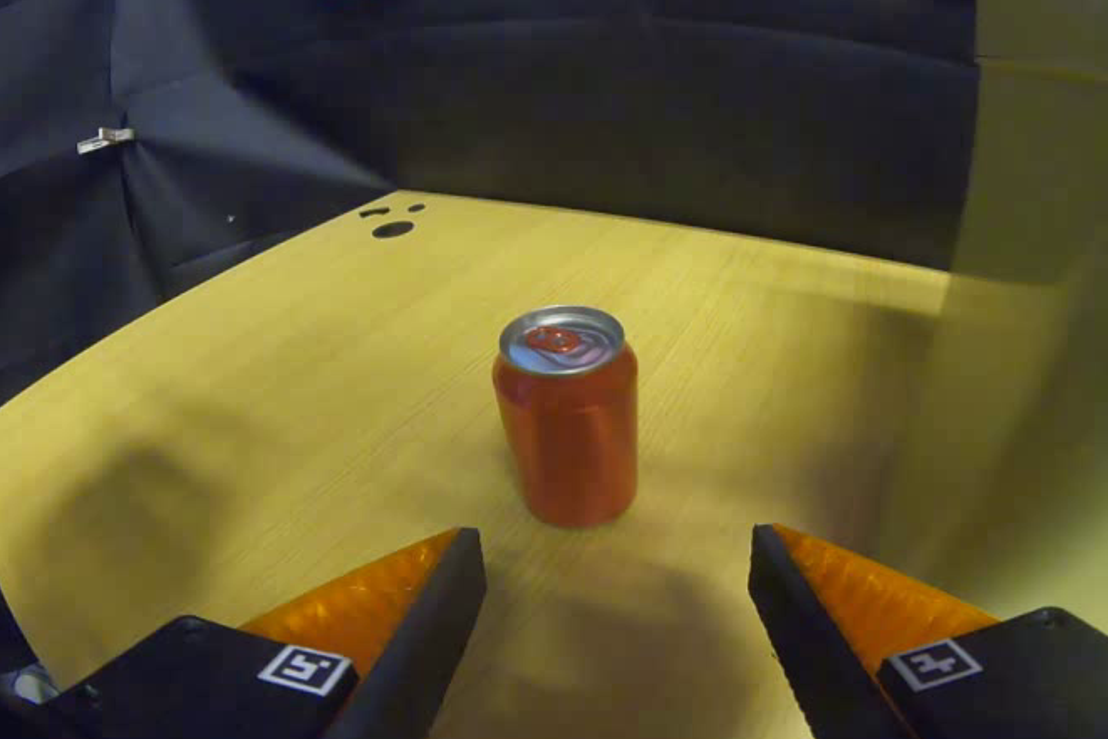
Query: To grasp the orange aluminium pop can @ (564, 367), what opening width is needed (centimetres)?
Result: Approximately 5.7 centimetres
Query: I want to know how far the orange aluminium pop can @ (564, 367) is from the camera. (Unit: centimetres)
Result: Approximately 20.3 centimetres
